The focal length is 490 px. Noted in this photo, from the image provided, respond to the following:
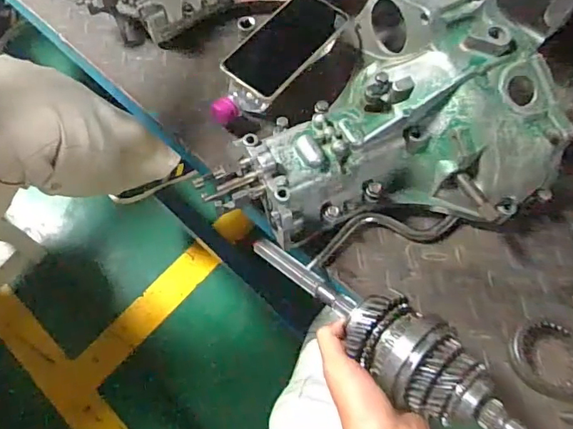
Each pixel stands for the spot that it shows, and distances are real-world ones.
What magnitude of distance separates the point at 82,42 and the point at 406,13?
421 millimetres

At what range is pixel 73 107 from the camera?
0.531m

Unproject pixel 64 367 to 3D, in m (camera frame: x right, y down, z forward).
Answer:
(-0.532, 0.364, 1.131)

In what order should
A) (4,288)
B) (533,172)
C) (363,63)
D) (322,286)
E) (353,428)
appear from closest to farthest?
(353,428) → (322,286) → (533,172) → (363,63) → (4,288)

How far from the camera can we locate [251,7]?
26.41 inches

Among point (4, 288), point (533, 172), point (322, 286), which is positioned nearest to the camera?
point (322, 286)

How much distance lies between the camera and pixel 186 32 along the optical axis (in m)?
0.648

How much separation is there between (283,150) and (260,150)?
24 millimetres

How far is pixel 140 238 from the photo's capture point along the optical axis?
1.229 m

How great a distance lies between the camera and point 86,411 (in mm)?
1117

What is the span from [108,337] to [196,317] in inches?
8.68

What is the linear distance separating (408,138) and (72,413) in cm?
101.1

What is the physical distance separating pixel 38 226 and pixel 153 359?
461 millimetres

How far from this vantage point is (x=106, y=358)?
115.4 centimetres

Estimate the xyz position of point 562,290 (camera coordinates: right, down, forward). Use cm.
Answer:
(29.7, 8.1, 57.4)

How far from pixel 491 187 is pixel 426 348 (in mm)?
212

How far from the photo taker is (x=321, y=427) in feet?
1.520

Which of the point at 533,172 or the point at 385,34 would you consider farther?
the point at 385,34

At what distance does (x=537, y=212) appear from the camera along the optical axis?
591 mm

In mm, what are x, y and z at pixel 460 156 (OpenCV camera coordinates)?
(175, -61, 517)

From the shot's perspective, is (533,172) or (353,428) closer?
(353,428)

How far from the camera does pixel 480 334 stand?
21.49 inches
